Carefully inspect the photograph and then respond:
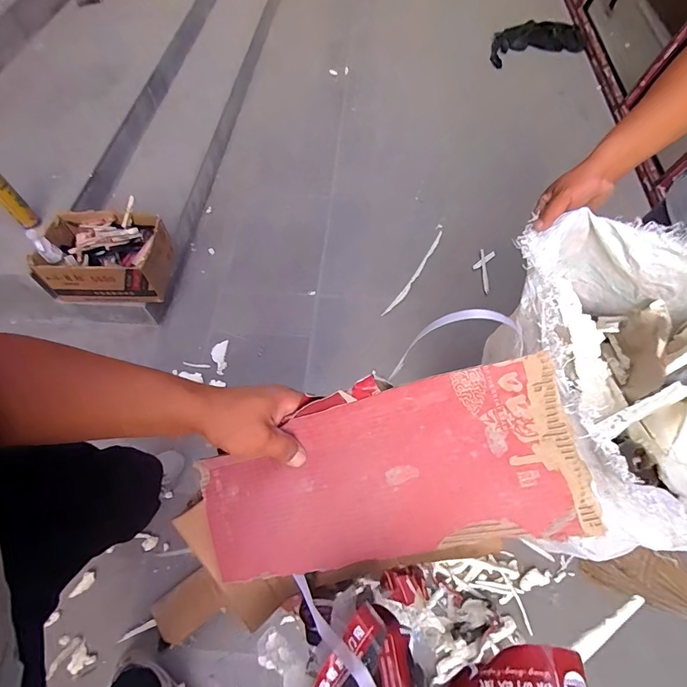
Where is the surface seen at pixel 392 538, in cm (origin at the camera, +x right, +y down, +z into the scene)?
(5.2, 20.6, 42.9)

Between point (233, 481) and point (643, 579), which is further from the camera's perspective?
point (643, 579)

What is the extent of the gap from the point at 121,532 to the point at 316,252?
1345mm

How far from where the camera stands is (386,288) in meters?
1.684

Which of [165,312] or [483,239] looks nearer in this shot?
[165,312]

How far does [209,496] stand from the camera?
0.477 m

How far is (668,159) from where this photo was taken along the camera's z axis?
1883 millimetres

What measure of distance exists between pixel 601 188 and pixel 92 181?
1.677 metres

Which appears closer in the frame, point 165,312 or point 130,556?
point 130,556

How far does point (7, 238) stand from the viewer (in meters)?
1.300

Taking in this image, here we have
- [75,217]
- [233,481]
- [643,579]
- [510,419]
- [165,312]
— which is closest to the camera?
[510,419]

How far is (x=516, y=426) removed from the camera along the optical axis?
372mm

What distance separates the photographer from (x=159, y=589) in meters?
1.162

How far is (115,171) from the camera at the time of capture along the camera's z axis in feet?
5.056

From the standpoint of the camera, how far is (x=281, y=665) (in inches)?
16.30

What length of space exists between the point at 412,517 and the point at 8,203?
1.509 metres

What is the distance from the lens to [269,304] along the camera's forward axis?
168.9 centimetres

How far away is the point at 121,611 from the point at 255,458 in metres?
1.041

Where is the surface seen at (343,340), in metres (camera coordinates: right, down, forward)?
(0.003, -0.012, 1.607)

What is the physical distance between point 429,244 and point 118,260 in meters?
1.227

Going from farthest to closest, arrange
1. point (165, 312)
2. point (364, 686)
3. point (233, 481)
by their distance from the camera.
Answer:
point (165, 312) → point (233, 481) → point (364, 686)

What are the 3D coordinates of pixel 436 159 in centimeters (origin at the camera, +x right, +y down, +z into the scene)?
(44.4, -87.6, 190.5)

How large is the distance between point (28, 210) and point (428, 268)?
4.757 ft
